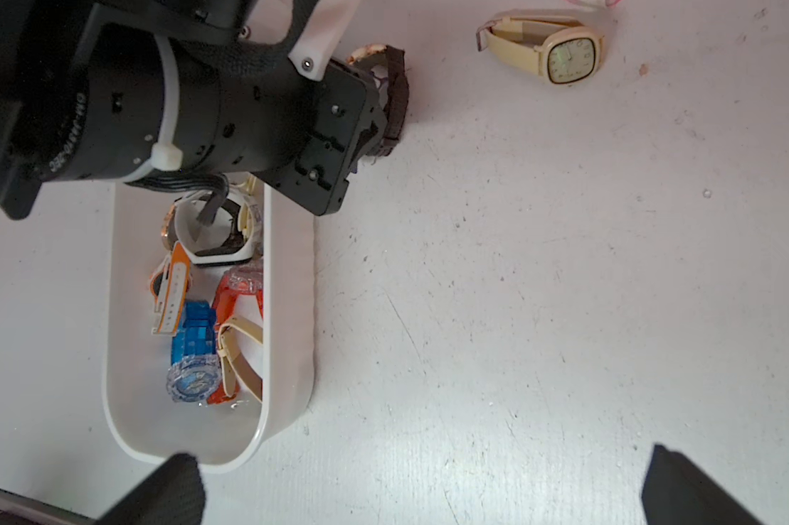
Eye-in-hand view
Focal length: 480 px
### How much more forward travel do the fingers need to be level with the storage box located at (x=290, y=312), in cm? Format: JSON
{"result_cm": 20.7}

### What is the lateral distance, with direction, from the gripper tips to the storage box located at (x=290, y=312), in cm? Format: JSON Positive means right.
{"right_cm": -10.3}

